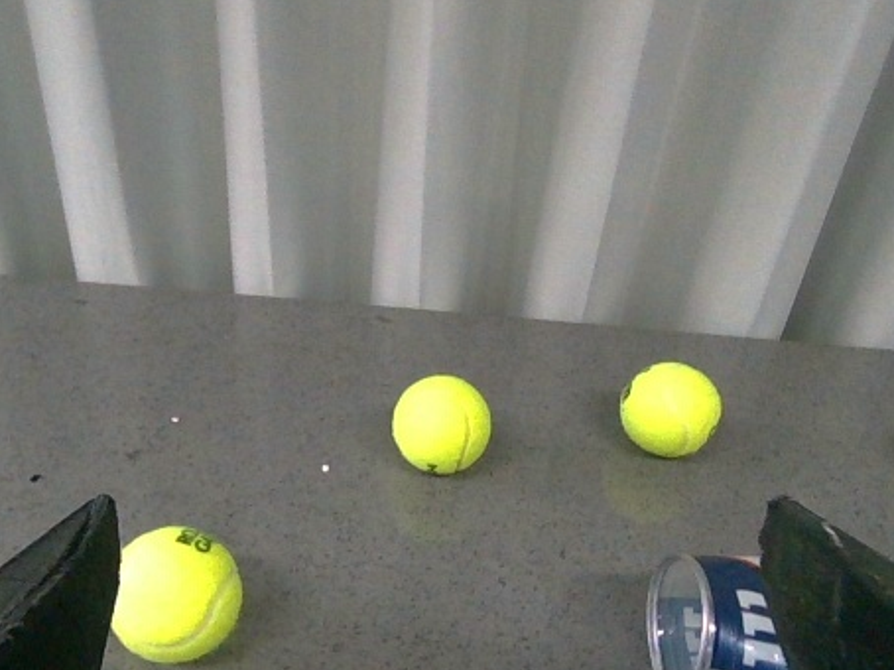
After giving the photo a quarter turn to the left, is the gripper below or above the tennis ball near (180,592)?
above
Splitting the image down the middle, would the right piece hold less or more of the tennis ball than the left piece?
less
